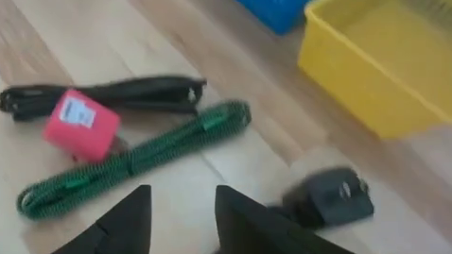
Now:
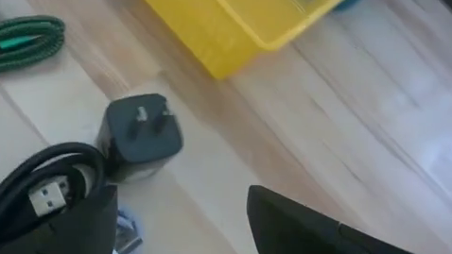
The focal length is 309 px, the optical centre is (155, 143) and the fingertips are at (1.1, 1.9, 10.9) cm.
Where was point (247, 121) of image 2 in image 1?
[420, 177]
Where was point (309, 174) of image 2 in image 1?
out of view
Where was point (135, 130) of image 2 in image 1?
[332, 200]
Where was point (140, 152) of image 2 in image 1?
[337, 216]
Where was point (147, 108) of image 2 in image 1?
[348, 183]
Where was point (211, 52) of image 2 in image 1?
[381, 120]
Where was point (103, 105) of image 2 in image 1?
[284, 169]
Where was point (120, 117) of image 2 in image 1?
[319, 189]
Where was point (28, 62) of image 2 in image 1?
[224, 138]
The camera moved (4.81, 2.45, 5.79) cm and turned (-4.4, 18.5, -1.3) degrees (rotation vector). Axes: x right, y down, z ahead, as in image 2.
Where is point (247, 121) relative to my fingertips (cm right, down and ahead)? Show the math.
Match in image 1: (420, 177)
Lens distortion: small, but the parallax is too slight for a reliable depth
Depth by eye: about 21.3 cm
Right of the camera = (x - centre x) * depth / focal length = (247 - 155) * 21.3 / 309 = 6.3 cm
Down from the camera = (y - centre y) * depth / focal length = (121 - 143) * 21.3 / 309 = -1.5 cm
From the fingertips = (right, down, depth) - fingertips = (6.3, -1.5, 21.3) - (1.1, 1.9, 10.9) = (5.2, -3.4, 10.4) cm
Would the fingertips close on that exact spot? no
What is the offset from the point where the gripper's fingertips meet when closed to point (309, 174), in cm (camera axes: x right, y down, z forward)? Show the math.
Match in image 1: out of view, so can't triangulate
Depth by eye: about 21.3 cm
Right of the camera = (x - centre x) * depth / focal length = (309 - 155) * 21.3 / 309 = 10.6 cm
Down from the camera = (y - centre y) * depth / focal length = (174 - 143) * 21.3 / 309 = 2.1 cm
From the fingertips = (right, down, depth) - fingertips = (10.6, 2.1, 21.3) - (1.1, 1.9, 10.9) = (9.5, 0.2, 10.4) cm
Would the fingertips close on that exact spot? no
